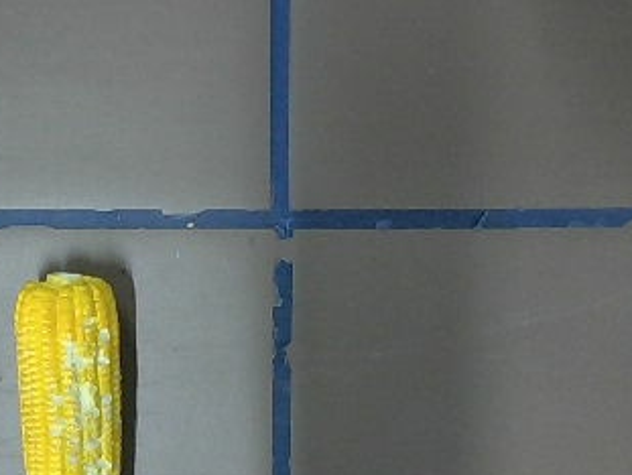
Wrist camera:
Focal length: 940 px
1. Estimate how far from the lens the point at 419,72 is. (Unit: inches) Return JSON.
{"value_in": 19.3}
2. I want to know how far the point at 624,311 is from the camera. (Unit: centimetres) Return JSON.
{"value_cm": 51.6}
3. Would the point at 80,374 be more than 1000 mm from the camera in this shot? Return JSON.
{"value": false}
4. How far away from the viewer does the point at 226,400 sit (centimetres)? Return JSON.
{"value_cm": 50.4}
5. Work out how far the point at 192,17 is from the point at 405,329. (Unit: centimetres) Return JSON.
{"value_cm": 19.7}
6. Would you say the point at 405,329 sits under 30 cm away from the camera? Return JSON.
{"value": false}
